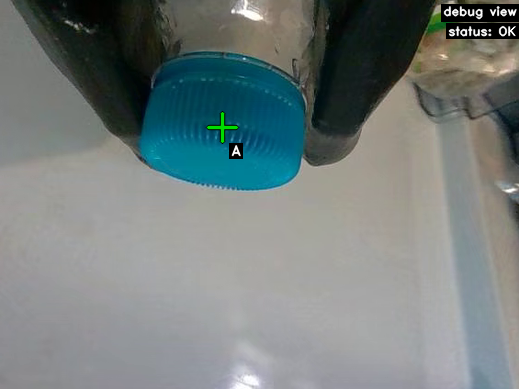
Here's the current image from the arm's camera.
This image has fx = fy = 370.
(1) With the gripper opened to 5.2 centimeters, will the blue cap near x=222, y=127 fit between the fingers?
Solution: yes
